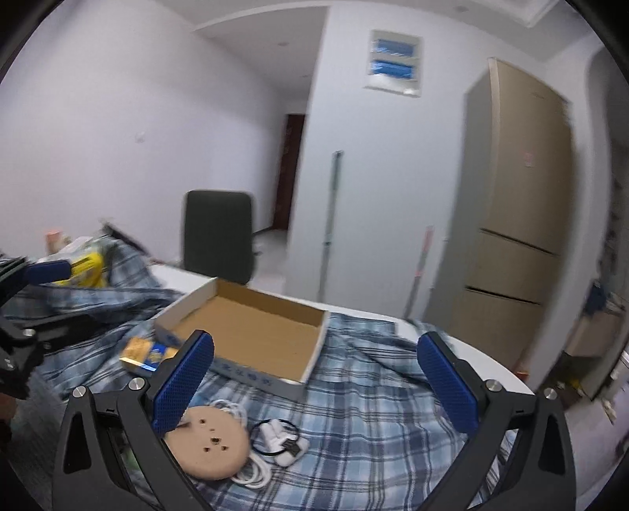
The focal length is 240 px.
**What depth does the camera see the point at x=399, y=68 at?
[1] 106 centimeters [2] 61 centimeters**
[1]

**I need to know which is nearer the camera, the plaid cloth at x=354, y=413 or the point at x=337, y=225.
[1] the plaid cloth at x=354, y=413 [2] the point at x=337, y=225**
[1]

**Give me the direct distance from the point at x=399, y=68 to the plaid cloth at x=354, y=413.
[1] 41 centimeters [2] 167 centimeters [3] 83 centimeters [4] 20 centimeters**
[2]

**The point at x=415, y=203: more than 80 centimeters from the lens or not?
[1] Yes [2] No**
[1]

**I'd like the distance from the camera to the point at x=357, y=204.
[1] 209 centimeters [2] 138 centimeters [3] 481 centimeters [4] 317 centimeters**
[2]

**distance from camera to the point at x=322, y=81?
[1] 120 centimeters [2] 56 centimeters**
[1]

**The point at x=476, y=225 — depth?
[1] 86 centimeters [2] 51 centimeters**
[1]

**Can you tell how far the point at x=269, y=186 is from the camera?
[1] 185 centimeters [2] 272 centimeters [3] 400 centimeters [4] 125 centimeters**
[3]

